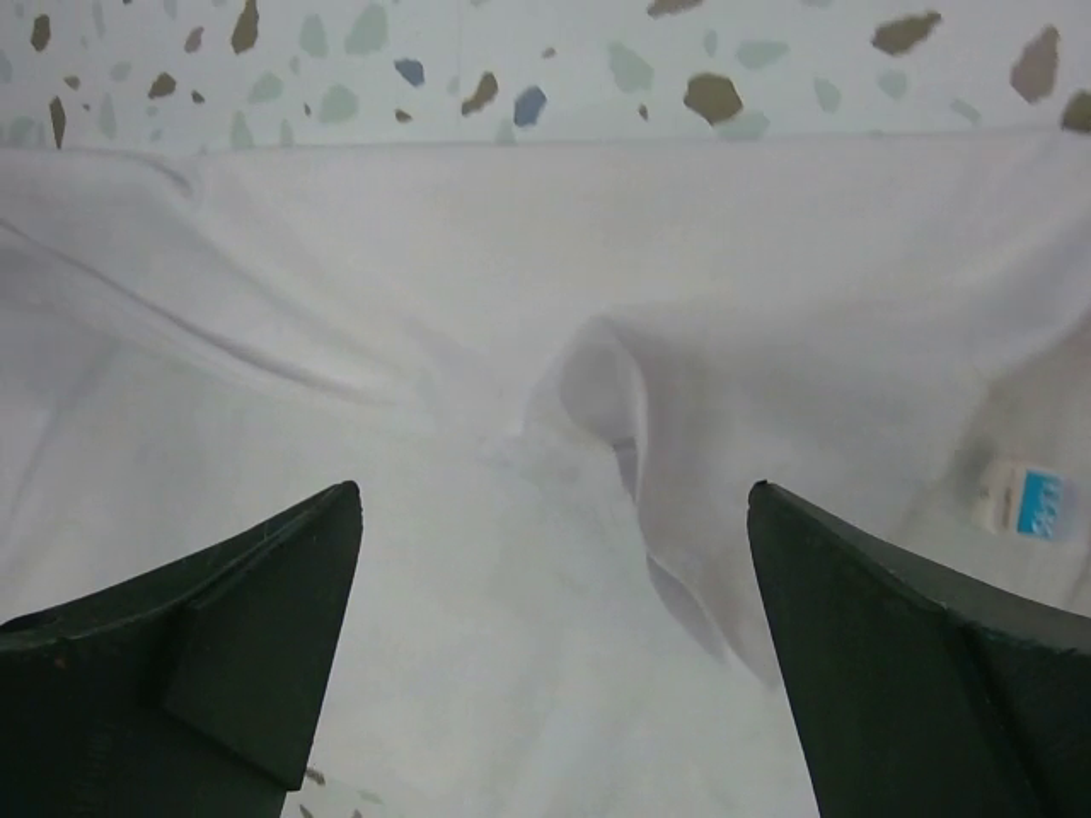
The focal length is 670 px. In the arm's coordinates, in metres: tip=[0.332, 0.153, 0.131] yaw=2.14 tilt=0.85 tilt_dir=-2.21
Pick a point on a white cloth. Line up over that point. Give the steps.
White cloth: pixel (490, 336)
Going straight down, the gripper lands at: (670, 439)
Offset right in the image ≈ -0.076 m
Offset up in the image ≈ 0.039 m
Image right, in the arm's axes = (cos(yaw), sin(yaw)) = (cos(2.14), sin(2.14)) = (-0.539, 0.842)
Image up, in the arm's axes = (-sin(yaw), cos(yaw)) = (-0.842, -0.539)
Move = offset right × image right + offset up × image up = -0.076 × (-0.539, 0.842) + 0.039 × (-0.842, -0.539) = (0.008, -0.085) m
New position = tip + move = (0.332, 0.153) + (0.008, -0.085) = (0.340, 0.068) m
Length of the move = √(0.008² + (-0.085)²) = 0.085 m
Lined up already (within 0.02 m)? 0.085 ≥ 0.02, so no
